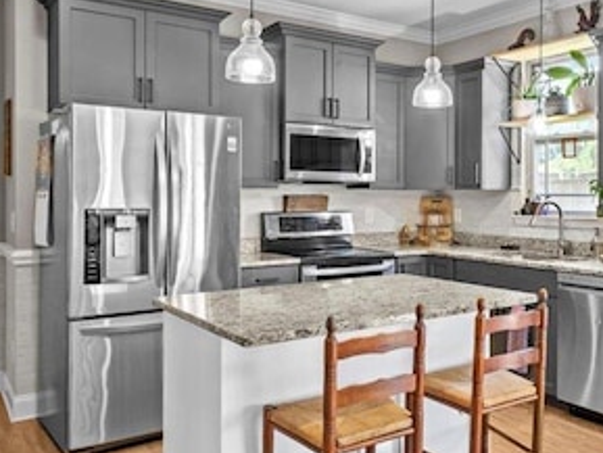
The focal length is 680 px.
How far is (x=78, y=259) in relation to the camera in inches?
145

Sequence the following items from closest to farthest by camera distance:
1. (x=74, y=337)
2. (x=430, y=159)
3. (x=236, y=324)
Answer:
1. (x=236, y=324)
2. (x=74, y=337)
3. (x=430, y=159)

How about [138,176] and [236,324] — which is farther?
[138,176]

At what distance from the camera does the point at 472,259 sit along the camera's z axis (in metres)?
4.56

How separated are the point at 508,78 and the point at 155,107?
8.64ft

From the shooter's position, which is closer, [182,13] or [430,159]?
[182,13]

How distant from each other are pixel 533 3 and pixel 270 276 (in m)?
2.74

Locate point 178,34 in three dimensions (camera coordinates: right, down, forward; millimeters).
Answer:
(-740, -1188, 4272)

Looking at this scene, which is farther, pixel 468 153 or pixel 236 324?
pixel 468 153

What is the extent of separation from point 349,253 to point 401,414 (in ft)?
8.38

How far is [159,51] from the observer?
166 inches

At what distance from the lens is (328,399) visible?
78.3 inches

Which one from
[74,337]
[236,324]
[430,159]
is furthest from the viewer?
[430,159]

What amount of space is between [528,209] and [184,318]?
3.23 m

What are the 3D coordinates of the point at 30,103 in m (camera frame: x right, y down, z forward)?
(-1.59, -0.74, 4.26)

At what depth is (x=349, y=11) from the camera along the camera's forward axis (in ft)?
17.3

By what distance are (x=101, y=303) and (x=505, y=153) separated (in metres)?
3.08

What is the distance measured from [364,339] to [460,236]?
376 centimetres

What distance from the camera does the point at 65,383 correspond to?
3709 millimetres

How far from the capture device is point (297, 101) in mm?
4816

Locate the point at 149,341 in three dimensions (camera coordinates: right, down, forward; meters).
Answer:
(-0.81, 0.62, 3.87)

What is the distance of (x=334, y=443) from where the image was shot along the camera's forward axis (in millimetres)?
2038

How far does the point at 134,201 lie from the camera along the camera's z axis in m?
3.79
